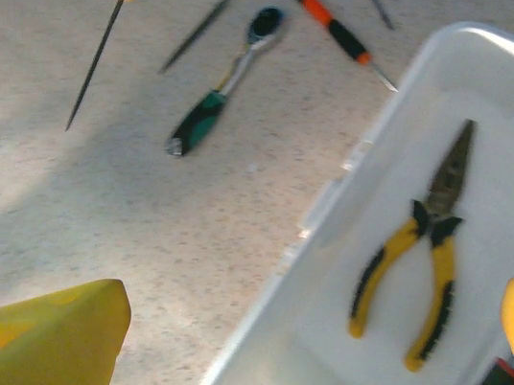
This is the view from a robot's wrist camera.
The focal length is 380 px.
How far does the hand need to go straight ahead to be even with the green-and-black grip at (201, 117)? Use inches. 8.7in.
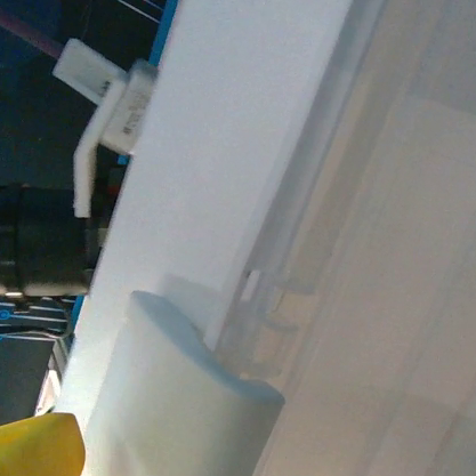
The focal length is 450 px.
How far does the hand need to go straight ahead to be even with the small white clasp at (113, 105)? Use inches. 5.6in.
